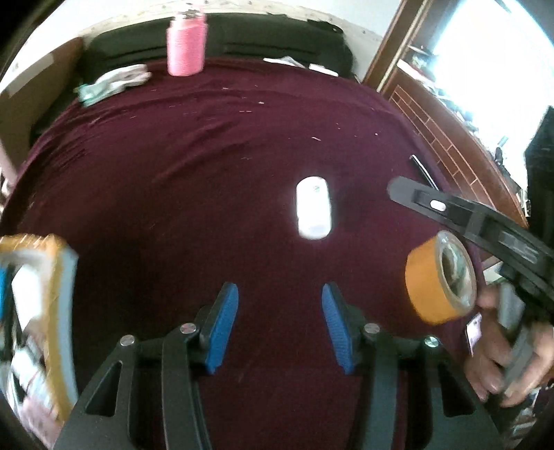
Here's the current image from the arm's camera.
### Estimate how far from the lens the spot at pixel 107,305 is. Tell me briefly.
From the lens, the spot at pixel 107,305 is about 5.3in away.

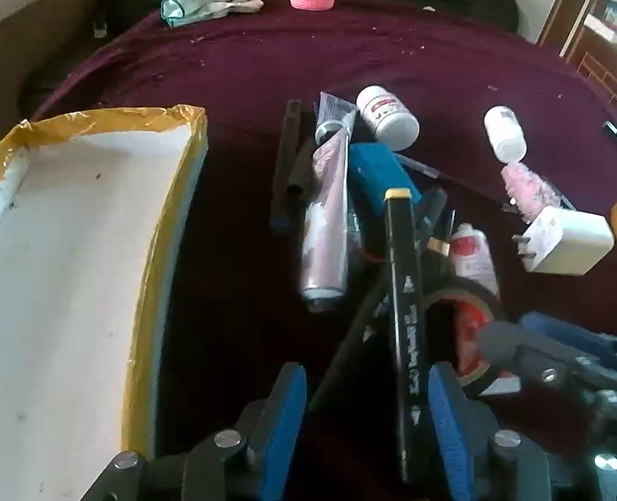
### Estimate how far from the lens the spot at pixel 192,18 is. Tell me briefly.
From the lens, the spot at pixel 192,18 is about 17.6in away.

